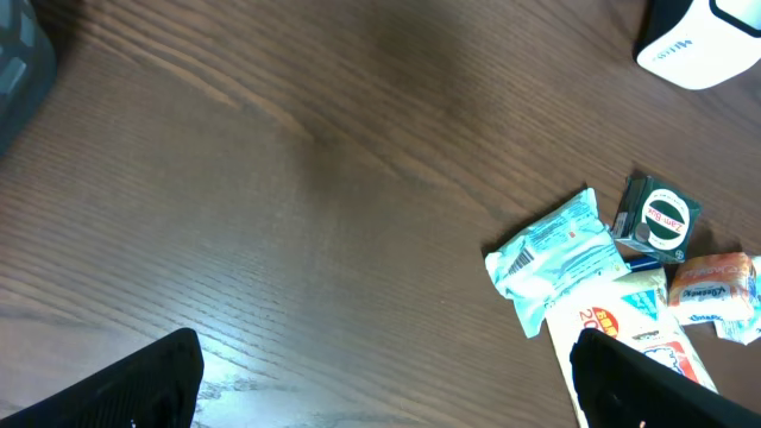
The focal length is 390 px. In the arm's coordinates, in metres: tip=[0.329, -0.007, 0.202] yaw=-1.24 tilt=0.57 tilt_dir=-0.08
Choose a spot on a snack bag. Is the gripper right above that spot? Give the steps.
Snack bag: at (711, 295)
Where the gripper would land: (313, 274)
Offset right in the picture: about 0.319 m
Offset up in the picture: about -0.016 m
Picture right, in the arm's axes = (cos(yaw), sin(yaw)) = (cos(-1.24), sin(-1.24)) = (0.325, -0.946)
Picture up, in the arm's axes = (-sin(yaw), cos(yaw)) = (0.946, 0.325)
Move = offset right * picture right + offset up * picture up = 0.319 * (0.325, -0.946) + (-0.016) * (0.946, 0.325) = (0.089, -0.307) m
Goal = tip + move = (0.329, -0.007) + (0.089, -0.307) = (0.418, -0.314) m
Length of the move = sqrt(0.089^2 + (-0.307)^2) = 0.320 m
Lined up (within 0.02 m)? 0.320 >= 0.02, so no
